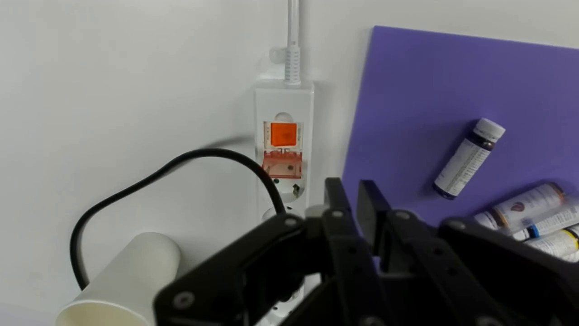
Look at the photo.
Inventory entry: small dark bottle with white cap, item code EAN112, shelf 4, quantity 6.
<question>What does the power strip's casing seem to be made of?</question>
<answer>White plastic</answer>
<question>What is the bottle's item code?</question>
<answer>EAN112</answer>
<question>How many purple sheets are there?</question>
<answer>One</answer>
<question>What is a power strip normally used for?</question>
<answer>It is used to supply electricity to several devices from one wall outlet.</answer>
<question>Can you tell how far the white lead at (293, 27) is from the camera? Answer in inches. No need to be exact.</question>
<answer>The camera sees the white lead at (293, 27) at a depth of 11 in.</answer>
